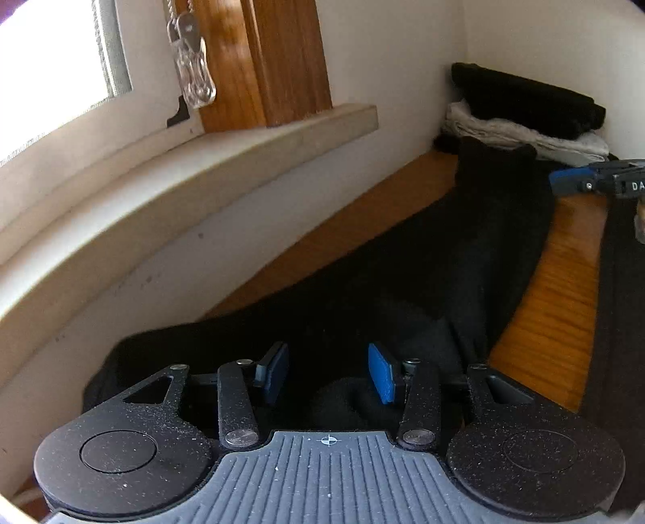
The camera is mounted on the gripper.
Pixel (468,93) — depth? 436 mm
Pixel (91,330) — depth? 144 mm
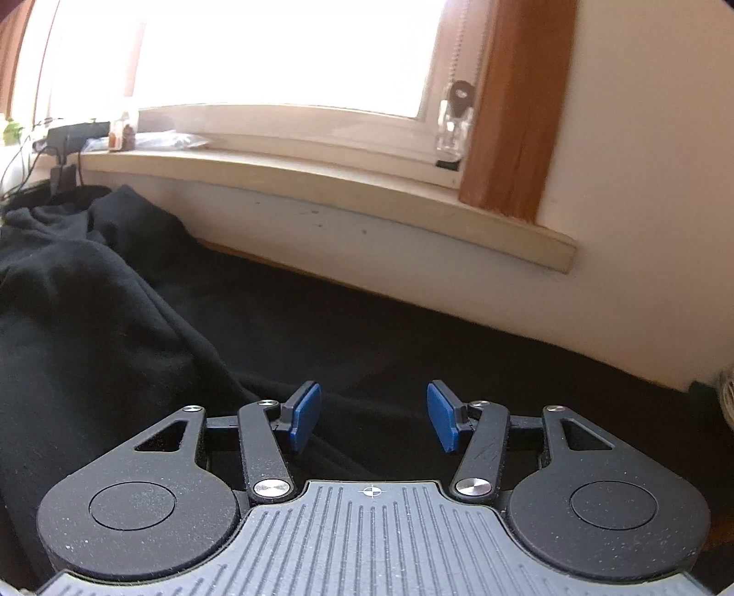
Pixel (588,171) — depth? 275 mm
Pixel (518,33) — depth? 225 mm
